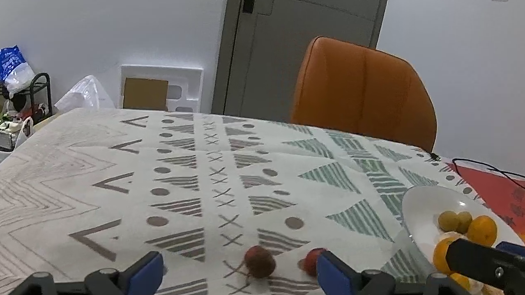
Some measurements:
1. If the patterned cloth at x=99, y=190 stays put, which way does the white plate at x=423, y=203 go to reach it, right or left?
left
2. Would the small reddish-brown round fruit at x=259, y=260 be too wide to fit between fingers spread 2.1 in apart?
No
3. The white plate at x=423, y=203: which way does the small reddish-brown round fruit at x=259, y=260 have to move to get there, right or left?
right
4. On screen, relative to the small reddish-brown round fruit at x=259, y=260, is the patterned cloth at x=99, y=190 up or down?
up
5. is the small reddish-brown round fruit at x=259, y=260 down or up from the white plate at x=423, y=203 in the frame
down
